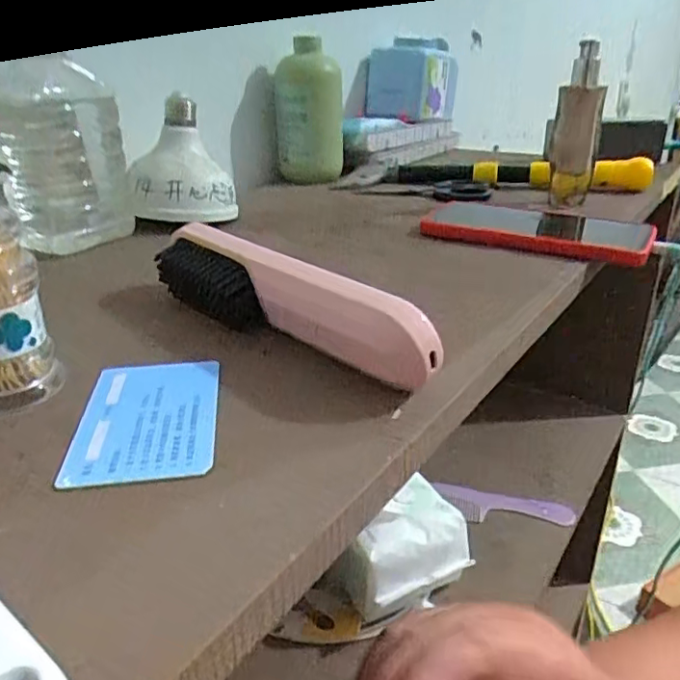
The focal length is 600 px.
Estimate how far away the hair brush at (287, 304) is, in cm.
30.0
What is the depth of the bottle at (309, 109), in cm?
63.8
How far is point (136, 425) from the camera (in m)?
0.244
